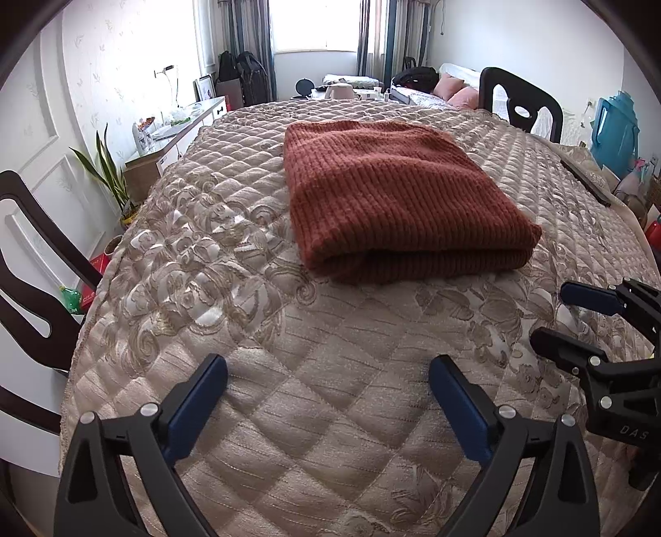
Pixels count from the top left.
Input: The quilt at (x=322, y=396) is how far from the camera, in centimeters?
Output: 10.5 cm
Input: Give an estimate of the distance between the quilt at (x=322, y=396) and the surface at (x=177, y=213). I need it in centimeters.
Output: 18.9 cm
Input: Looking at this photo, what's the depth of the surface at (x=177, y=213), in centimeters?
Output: 18.8 cm
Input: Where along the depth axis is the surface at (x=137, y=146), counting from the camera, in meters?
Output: 1.071 m
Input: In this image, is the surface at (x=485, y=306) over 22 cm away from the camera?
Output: no
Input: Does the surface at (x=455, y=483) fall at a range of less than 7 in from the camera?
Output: yes
